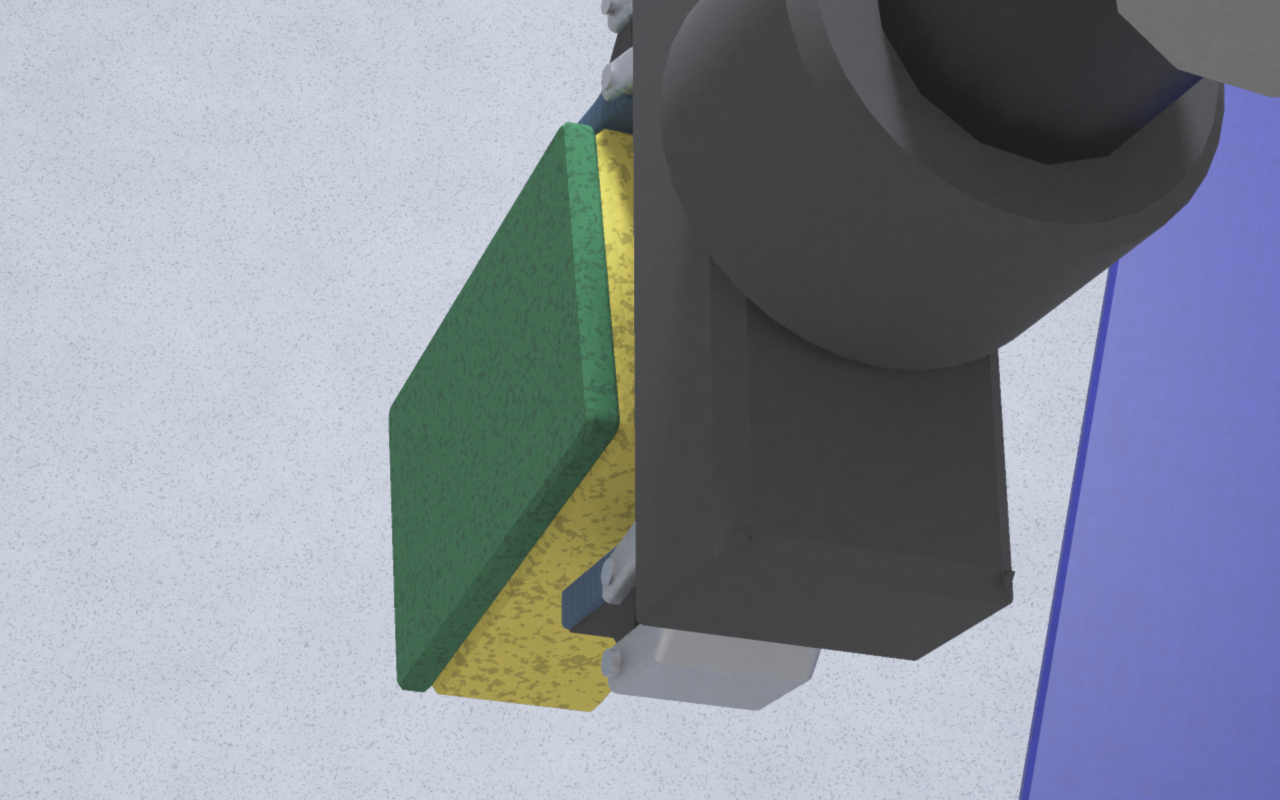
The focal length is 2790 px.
How far back from the lens is the surface at (x=1238, y=28) (millimetres)? About 314 millimeters
Would you say the surface at (x=392, y=17) or the surface at (x=643, y=78) is farther from the camera? The surface at (x=392, y=17)
By how much does the camera's distance to the surface at (x=589, y=343) exceed its distance to the surface at (x=907, y=150) (millimetres)? About 98 millimeters
As seen in the photo, which lies farther from the camera: the surface at (x=1082, y=199) or the surface at (x=505, y=466)? The surface at (x=505, y=466)
